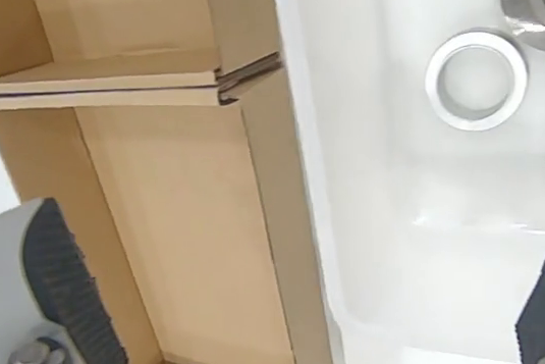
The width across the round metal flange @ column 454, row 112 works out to 48mm.
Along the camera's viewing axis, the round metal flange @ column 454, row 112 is 254mm out.
